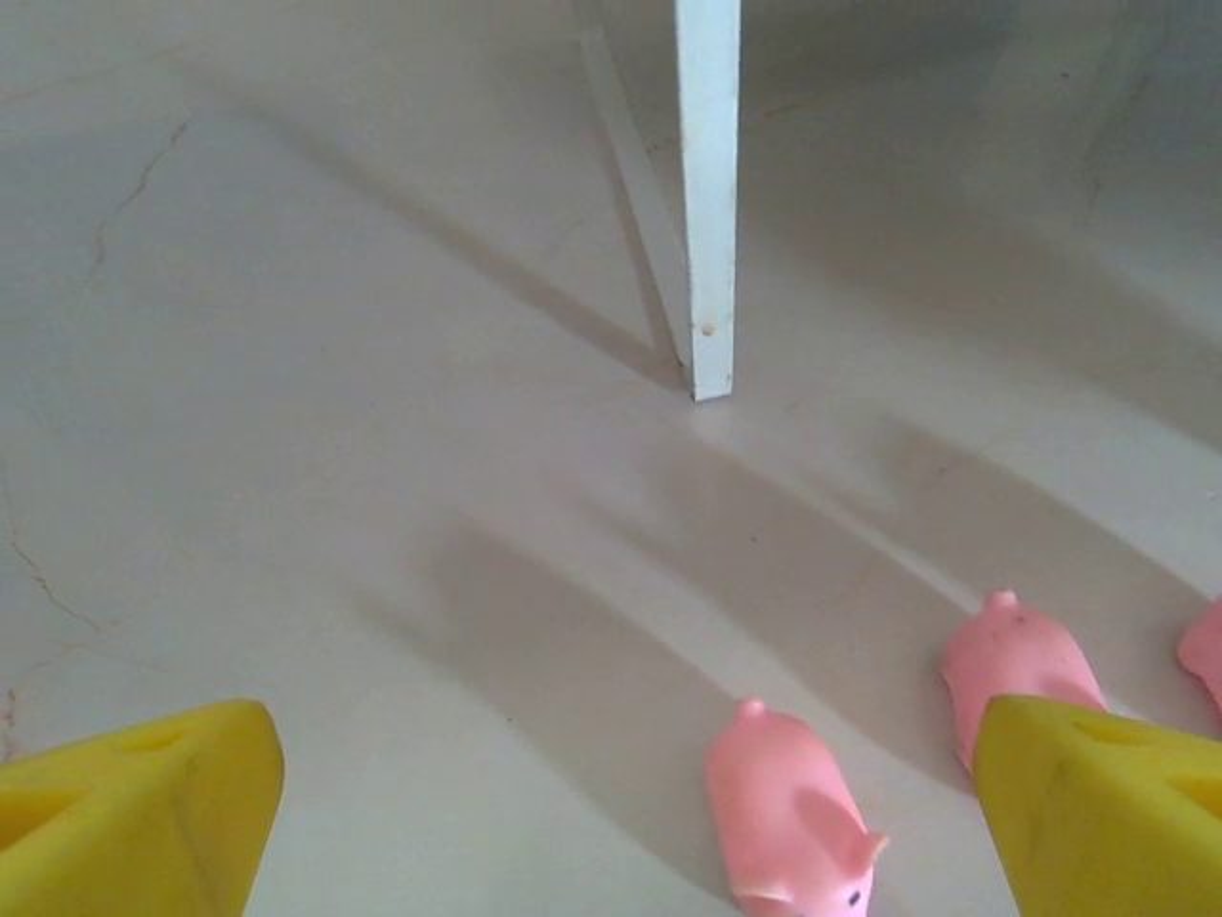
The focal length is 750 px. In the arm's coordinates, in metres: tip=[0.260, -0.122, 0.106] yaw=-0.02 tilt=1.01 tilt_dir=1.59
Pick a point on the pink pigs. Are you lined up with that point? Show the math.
Pink pigs: at (791, 801)
Where the gripper would land if lowered straight down: (651, 823)
Gap right in the picture ≈ 0.029 m
Gap up in the picture ≈ 0.001 m
Picture right, in the arm's axes = (cos(yaw), sin(yaw)) = (cos(-0.02), sin(-0.02)) = (1.000, -0.020)
Picture up, in the arm's axes = (-sin(yaw), cos(yaw)) = (0.020, 1.000)
Move = gap right × picture right + gap up × picture up = 0.029 × (1.000, -0.020) + 0.001 × (0.020, 1.000) = (0.029, 0.000) m
Goal = tip + move = (0.260, -0.122) + (0.029, 0.000) = (0.289, -0.122) m
Length of the move = √(0.029² + 0.000²) = 0.029 m
Lined up (within 0.02 m)? 0.029 ≥ 0.02, so no
